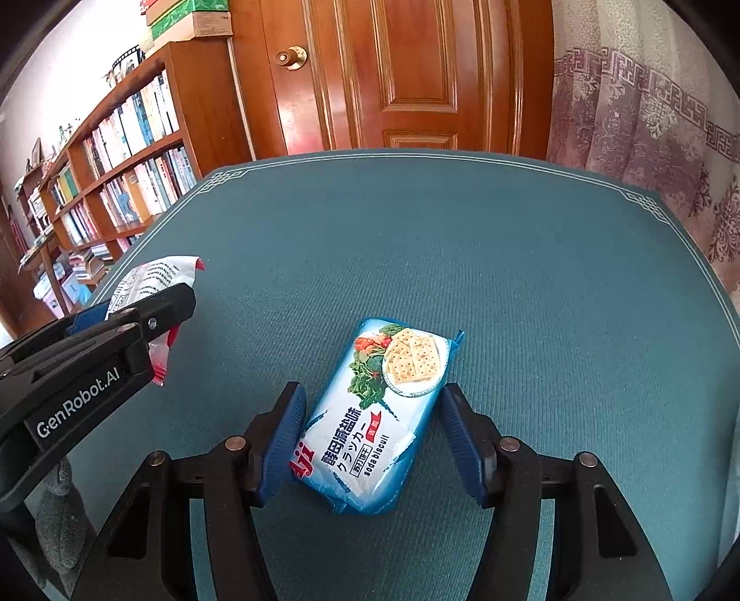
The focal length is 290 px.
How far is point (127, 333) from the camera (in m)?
0.061
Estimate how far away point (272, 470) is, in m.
0.072
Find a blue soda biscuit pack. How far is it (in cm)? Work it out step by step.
Pixel: (379, 416)
Endpoints: (325, 389), (423, 432)
Span in the image = √((423 − 325)² + (432 − 389)²) = 107 px
True span ≈ 4.1 cm
Depth = focal length × true span ÷ span in the image = 290 × 4.1 ÷ 107 = 11.1 cm
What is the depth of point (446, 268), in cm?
18.2
